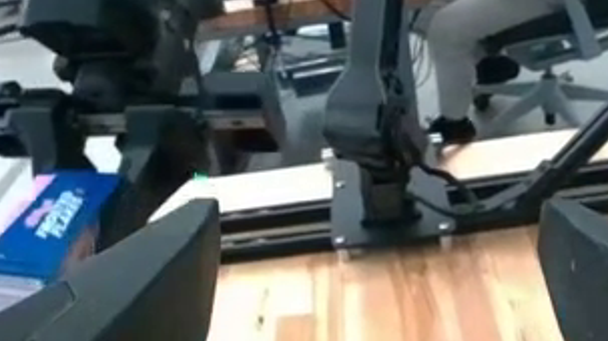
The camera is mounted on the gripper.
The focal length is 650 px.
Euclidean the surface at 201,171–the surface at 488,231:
40cm
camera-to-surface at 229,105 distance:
34cm
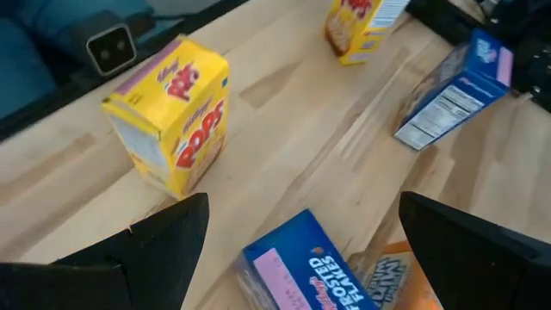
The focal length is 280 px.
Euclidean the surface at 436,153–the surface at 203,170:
29cm
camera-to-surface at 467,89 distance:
26cm
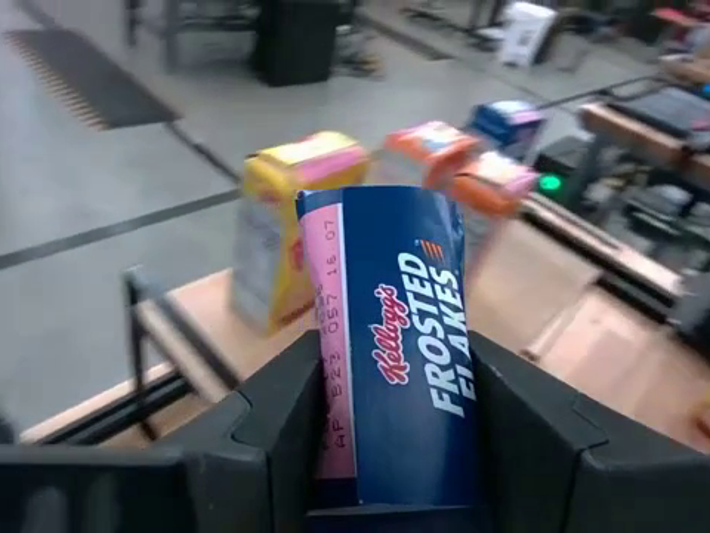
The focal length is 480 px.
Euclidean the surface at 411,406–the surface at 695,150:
180cm
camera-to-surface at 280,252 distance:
29cm
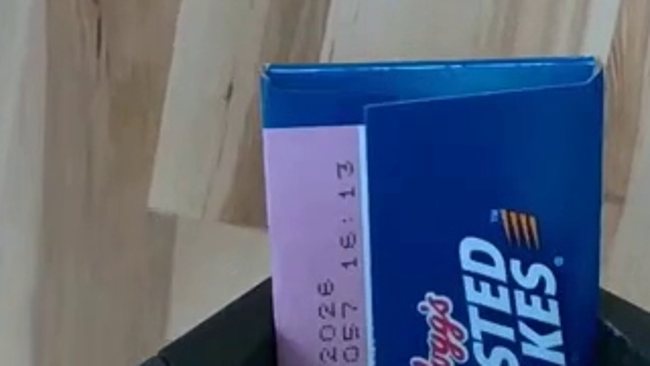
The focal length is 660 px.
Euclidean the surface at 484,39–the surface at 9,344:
18cm
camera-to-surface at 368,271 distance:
8cm
